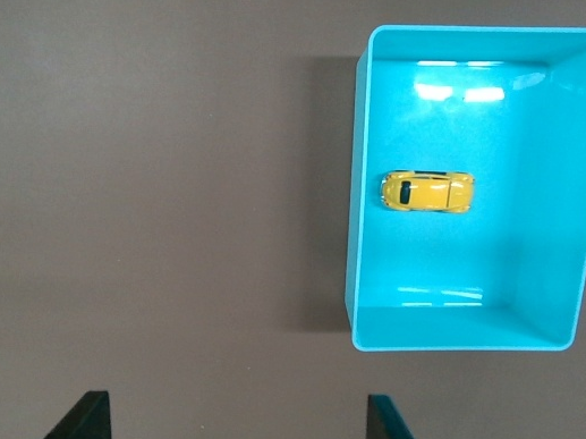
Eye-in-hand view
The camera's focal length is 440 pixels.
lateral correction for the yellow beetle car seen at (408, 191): right
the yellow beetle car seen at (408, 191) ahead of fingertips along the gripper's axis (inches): 13.6
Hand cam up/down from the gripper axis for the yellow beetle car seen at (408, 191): up
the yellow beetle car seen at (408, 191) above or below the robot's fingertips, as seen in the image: above
